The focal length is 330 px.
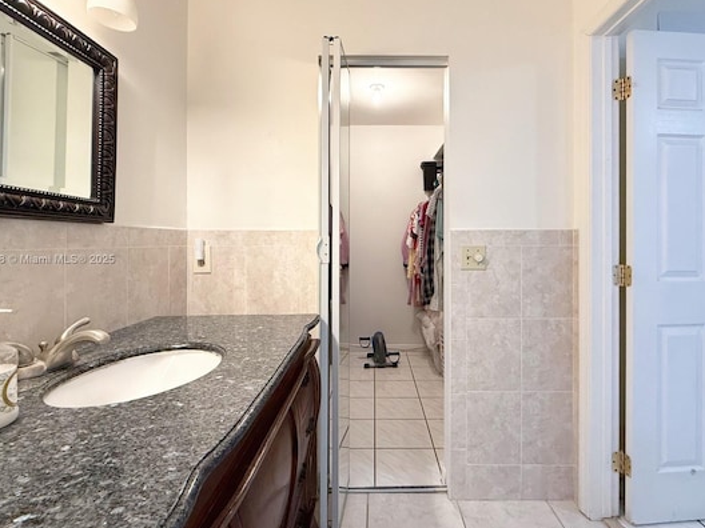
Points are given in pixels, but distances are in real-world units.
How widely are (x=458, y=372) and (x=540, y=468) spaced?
568 millimetres

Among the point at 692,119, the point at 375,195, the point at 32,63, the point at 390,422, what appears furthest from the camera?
the point at 375,195

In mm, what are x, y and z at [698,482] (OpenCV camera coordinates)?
(1426, 895, 1299)

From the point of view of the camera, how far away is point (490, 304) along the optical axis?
1.48m

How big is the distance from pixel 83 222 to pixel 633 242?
1948mm

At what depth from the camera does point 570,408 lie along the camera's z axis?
1.46m

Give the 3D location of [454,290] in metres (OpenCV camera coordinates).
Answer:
(0.47, 0.12, 1.49)

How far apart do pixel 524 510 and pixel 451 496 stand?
0.31 meters

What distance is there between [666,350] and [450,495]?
1108 millimetres

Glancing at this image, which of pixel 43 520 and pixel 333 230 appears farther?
pixel 333 230

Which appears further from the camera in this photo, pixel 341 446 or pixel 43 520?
pixel 341 446

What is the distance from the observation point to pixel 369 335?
3.54 metres

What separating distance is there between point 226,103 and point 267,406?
136cm

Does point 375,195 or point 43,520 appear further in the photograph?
point 375,195

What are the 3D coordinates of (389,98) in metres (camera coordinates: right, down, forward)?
(0.31, -1.36, 2.69)

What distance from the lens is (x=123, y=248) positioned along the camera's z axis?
3.94 ft

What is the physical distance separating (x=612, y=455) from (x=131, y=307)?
6.55 ft

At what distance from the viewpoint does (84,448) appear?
0.51 meters

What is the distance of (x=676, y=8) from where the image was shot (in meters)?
1.38

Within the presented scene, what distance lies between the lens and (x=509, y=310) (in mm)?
1473

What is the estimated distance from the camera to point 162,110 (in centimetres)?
140

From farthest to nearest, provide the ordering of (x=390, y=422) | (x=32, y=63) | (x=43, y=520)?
(x=390, y=422) > (x=32, y=63) > (x=43, y=520)

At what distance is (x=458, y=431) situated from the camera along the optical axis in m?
1.49
